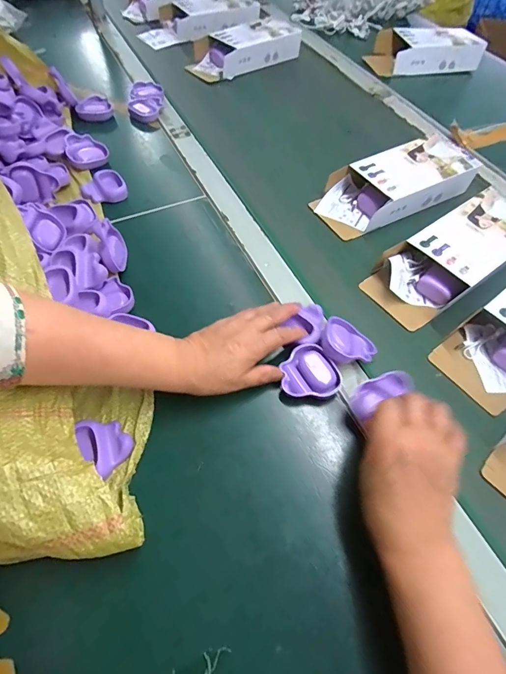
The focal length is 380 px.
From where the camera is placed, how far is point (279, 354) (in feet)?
1.369

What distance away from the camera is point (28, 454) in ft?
0.961

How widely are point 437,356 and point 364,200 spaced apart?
26.4cm

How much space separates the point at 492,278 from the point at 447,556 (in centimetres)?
31.7

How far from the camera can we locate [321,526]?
345mm

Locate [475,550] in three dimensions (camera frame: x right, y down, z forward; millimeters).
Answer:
(283, 271, 488)

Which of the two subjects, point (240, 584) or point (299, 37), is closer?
point (240, 584)

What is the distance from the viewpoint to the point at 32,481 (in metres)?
0.285

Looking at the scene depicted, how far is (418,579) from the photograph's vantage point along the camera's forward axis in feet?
0.896

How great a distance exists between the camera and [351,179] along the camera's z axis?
23.61 inches

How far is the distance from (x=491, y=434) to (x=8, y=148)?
715mm

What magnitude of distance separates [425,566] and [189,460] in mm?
221

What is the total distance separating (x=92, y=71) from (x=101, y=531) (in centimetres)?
102.0

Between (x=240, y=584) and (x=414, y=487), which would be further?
(x=240, y=584)

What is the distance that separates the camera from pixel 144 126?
68.0 cm

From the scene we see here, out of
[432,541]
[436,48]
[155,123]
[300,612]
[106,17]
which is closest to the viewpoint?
[432,541]

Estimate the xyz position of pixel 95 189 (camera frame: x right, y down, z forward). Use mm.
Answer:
(-234, -219, 570)

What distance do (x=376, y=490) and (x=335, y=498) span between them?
0.074 meters

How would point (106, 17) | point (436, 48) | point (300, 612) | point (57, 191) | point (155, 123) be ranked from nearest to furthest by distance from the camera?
point (300, 612)
point (57, 191)
point (155, 123)
point (436, 48)
point (106, 17)

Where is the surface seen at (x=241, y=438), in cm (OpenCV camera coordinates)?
(-1.2, 10.5, 39.6)

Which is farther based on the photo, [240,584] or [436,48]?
[436,48]

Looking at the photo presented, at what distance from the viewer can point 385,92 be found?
0.776 meters

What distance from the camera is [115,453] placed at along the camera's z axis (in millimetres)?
368
